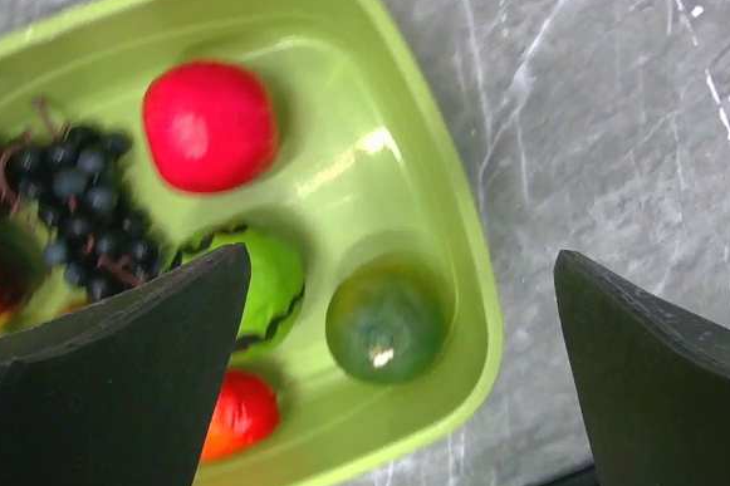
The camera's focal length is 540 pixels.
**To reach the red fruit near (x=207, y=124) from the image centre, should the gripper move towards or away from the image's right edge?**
away from

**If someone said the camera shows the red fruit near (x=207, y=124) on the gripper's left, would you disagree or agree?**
agree

